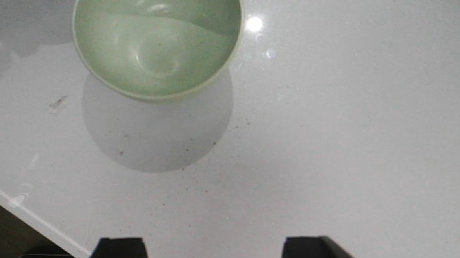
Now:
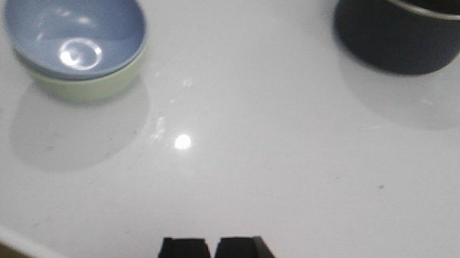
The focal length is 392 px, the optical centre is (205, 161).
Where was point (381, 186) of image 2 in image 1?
out of view
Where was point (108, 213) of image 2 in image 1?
[177, 248]
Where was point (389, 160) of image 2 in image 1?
out of view
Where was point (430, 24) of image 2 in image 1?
out of view
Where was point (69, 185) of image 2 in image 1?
[138, 207]
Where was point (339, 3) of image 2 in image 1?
out of view
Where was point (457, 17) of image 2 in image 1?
out of view
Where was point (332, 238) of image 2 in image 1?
out of view
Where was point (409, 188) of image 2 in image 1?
out of view
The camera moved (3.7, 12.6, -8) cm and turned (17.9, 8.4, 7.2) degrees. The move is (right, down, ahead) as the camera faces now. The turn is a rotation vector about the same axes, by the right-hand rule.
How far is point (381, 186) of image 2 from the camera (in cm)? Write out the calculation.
Same point in image 1: out of view, so can't triangulate
Estimated depth ~ 39.8 cm
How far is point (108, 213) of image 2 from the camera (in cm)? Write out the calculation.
Same point in image 1: (177, 248)
Lens distortion: small
Without the rotation = (177, 248) rotated by (-17.9, -8.4, -7.2) degrees = (132, 402)
Parallax in y = 402 - 213 = 189 px
Pixels from centre = 402 - 161 = 241 px
Depth = (focal length * move down - pixels from centre * move ahead) / parallax = (392 * 12.6 - 241 * (-8)) / 189 = (4939.2 - (-1928)) / 189 = 6867.2 / 189 = 36.3 cm
